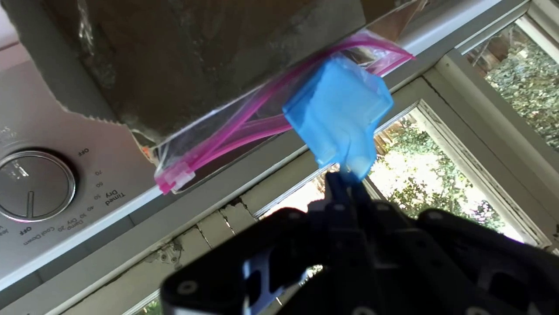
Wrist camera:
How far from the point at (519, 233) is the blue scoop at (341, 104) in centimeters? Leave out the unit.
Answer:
79.5
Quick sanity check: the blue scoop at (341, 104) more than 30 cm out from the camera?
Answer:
Nope.
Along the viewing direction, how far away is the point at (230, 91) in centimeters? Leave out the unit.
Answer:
18.2
